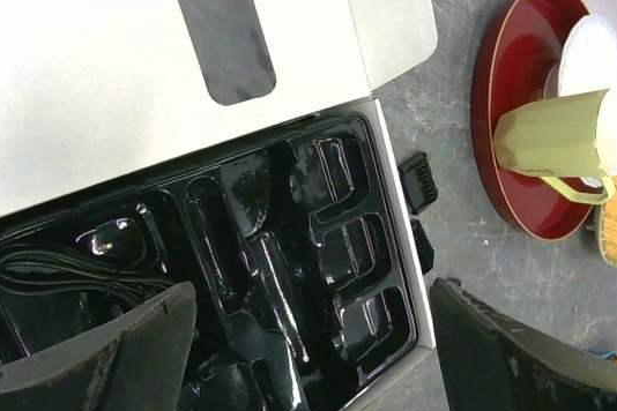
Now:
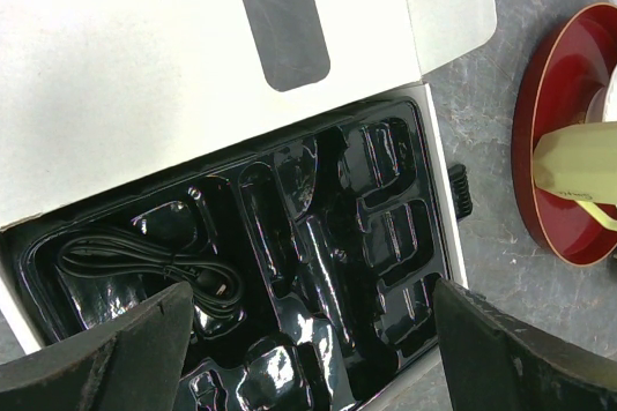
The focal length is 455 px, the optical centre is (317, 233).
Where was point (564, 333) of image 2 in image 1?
[544, 307]
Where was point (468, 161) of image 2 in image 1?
[429, 147]
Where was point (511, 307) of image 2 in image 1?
[488, 288]
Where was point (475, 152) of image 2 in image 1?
[435, 139]
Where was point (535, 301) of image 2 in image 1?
[512, 280]
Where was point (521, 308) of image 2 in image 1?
[498, 288]
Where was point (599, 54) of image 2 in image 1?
[550, 31]
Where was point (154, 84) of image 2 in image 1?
[88, 102]
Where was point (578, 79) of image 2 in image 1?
[531, 57]
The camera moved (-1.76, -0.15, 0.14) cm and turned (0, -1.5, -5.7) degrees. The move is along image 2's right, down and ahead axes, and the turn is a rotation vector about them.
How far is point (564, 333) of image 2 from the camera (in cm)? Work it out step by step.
In image 1: (544, 307)
Lens distortion: small
Corrected for the turn = (544, 307) rotated by (0, 1.5, 5.7) degrees = (550, 331)
Shift in x = 550 - 564 = -14 px
Pixels from centre = 550 - 317 = 233 px
Depth = (focal length · move right - pixels from centre · move ahead) / shift = (455 · (-1.76) - 233 · 0.14) / (-14) = (-800.8 - 32.62) / (-14) = -833.42 / (-14) = 59.5 cm
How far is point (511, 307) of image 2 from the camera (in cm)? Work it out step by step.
In image 1: (488, 288)
Lens distortion: small
Corrected for the turn = (488, 288) rotated by (0, 1.5, 5.7) degrees = (495, 306)
Shift in x = 495 - 511 = -16 px
Pixels from centre = 495 - 317 = 178 px
Depth = (focal length · move right - pixels from centre · move ahead) / shift = (455 · (-1.76) - 178 · 0.14) / (-16) = (-800.8 - 24.92) / (-16) = -825.72 / (-16) = 51.6 cm
